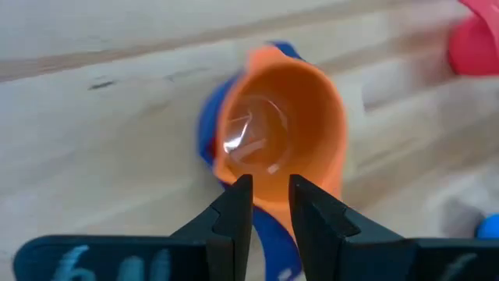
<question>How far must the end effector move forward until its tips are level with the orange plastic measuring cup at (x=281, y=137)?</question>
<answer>approximately 3 in</answer>
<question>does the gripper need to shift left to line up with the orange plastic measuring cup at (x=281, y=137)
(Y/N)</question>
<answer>N</answer>
